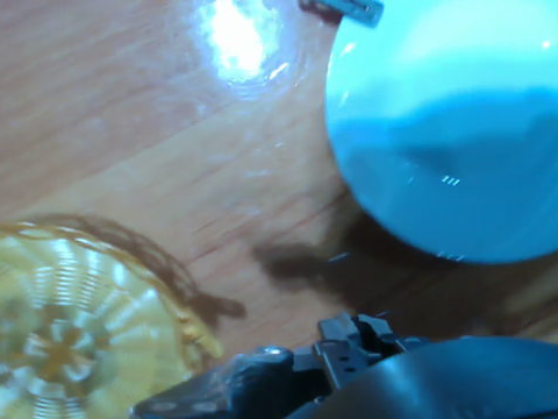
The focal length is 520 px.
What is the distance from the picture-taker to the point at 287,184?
0.357m

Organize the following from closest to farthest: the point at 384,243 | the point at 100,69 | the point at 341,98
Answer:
the point at 341,98
the point at 100,69
the point at 384,243

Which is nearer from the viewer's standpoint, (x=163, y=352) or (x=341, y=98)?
(x=341, y=98)

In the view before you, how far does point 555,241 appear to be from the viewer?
330 millimetres

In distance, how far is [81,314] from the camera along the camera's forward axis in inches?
14.50

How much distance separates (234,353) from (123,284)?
3.74 inches

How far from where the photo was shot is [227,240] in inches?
14.44

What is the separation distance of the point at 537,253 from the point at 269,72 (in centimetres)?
20.1

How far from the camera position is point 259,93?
34.4cm

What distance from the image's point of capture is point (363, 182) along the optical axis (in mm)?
327

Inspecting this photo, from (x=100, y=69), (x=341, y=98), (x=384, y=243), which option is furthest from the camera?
(x=384, y=243)

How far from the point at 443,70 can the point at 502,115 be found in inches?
1.88

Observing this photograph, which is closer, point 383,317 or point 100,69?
point 100,69

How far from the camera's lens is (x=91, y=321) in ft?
1.213

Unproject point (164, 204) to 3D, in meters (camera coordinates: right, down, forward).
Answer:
(-0.079, -0.004, 0.362)

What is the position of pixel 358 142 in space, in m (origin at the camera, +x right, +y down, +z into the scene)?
(0.049, -0.041, 0.328)

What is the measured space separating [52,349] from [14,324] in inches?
1.27

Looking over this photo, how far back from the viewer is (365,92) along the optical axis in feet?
1.065

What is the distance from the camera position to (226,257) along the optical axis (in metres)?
0.370

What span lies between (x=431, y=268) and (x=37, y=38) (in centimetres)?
30.4

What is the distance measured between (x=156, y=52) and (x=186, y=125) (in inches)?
1.94

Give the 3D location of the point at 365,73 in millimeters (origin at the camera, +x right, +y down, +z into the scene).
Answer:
(52, -82, 321)

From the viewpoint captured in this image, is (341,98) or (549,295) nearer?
(341,98)
